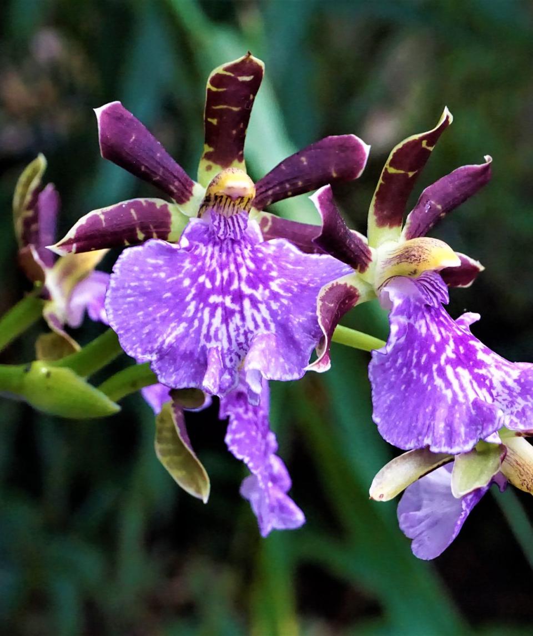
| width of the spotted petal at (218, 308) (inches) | 1.7 |
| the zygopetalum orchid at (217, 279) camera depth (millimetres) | 236 |
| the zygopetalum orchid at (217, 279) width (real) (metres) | 0.064 |
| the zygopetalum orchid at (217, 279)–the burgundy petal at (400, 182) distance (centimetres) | 4.9 |
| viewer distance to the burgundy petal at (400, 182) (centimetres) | 24.9 |
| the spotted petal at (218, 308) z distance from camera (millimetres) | 230 |
